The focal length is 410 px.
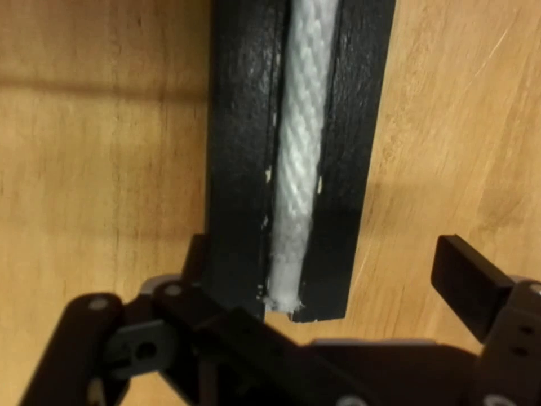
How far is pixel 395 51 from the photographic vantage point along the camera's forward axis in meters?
0.224

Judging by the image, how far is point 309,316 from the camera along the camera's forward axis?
0.622 ft

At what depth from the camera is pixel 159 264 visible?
22.8cm

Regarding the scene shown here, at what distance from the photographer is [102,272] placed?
0.221 metres

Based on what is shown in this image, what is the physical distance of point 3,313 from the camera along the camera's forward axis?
21.3cm

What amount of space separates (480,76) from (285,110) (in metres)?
0.146

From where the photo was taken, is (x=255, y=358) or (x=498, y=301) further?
(x=498, y=301)

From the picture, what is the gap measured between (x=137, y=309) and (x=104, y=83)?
12.3 centimetres

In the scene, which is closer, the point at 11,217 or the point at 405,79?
the point at 11,217

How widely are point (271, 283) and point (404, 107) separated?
129 mm

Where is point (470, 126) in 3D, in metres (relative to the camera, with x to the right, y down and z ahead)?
(0.118, -0.045, 0.252)

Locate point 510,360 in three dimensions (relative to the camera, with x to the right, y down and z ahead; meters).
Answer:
(0.047, 0.031, 0.083)

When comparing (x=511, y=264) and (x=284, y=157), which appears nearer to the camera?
(x=284, y=157)

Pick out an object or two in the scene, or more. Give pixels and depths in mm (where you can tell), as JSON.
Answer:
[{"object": "bar", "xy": [354, 141], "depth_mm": 172}, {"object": "rope", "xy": [304, 113]}]

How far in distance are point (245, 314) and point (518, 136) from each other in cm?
24.0

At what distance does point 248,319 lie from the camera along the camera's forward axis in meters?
0.094

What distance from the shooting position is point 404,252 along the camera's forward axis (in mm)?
271

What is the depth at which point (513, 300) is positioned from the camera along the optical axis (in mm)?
112
